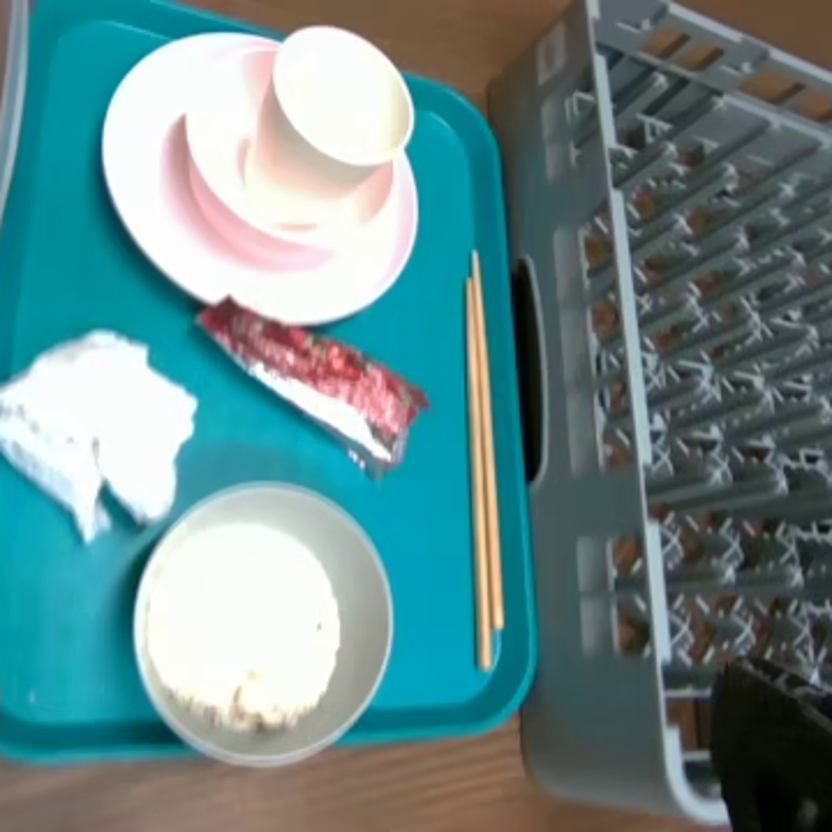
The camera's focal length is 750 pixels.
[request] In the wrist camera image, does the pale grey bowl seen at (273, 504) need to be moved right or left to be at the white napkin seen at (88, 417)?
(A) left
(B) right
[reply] (A)
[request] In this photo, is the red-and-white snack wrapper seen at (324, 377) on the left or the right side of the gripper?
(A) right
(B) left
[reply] (B)
